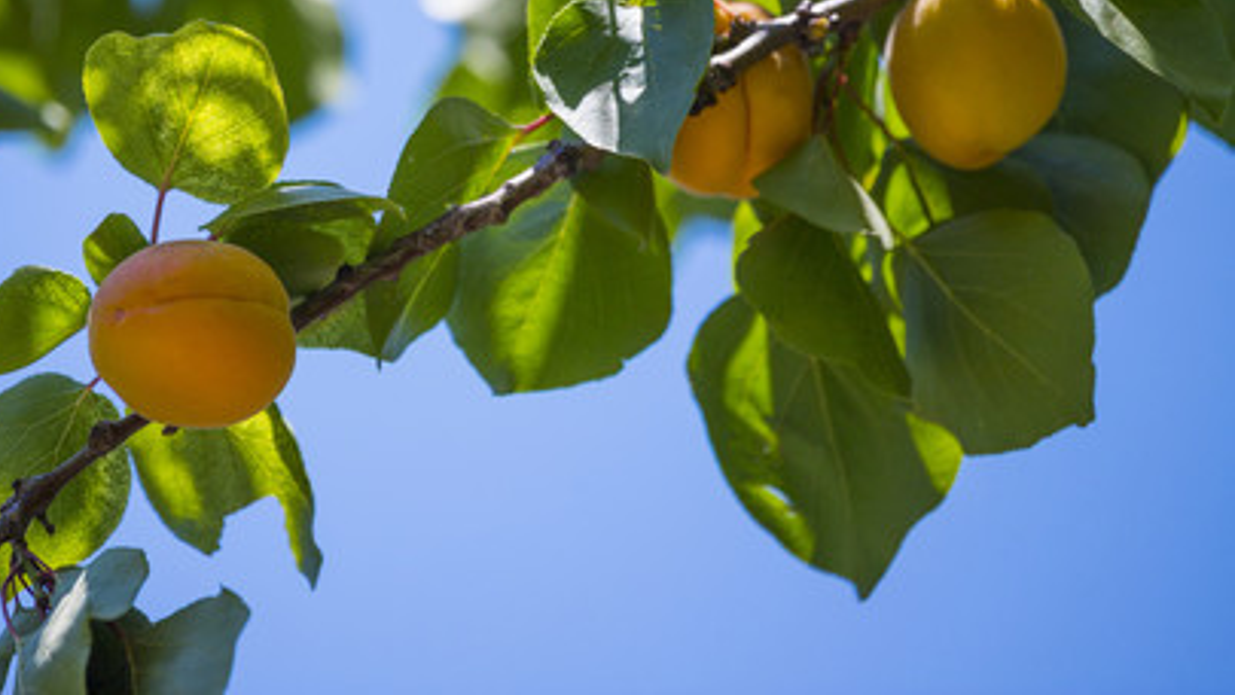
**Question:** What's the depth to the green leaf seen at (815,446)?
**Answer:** 26.4 in

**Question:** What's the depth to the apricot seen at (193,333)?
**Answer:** 21.6 in

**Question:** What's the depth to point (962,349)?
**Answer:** 24.6 in

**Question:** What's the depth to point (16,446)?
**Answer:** 23.7 in

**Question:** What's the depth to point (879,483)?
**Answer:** 26.2 in

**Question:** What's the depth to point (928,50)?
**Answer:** 23.8 in

